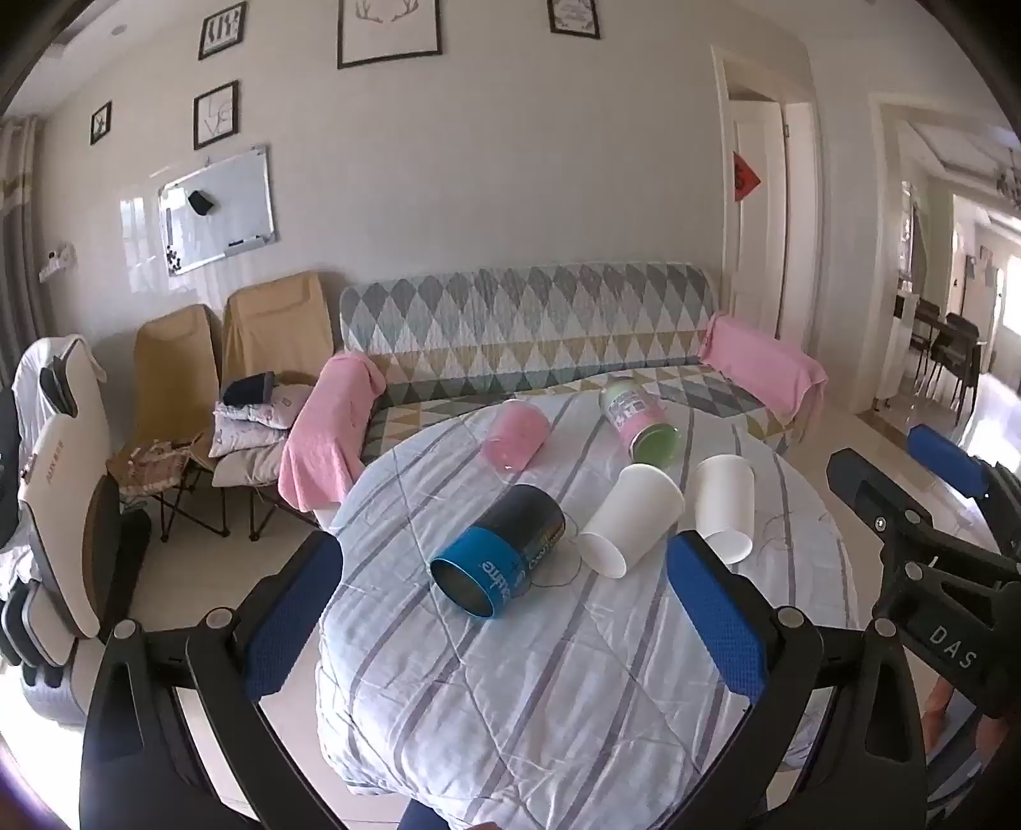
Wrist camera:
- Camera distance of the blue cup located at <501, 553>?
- 28.0 cm
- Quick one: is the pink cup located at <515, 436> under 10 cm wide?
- yes
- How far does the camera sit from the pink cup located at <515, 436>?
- 44.3 cm
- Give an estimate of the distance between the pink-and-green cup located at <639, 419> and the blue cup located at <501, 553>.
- 23.6 cm
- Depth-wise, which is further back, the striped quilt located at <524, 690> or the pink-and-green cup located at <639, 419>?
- the pink-and-green cup
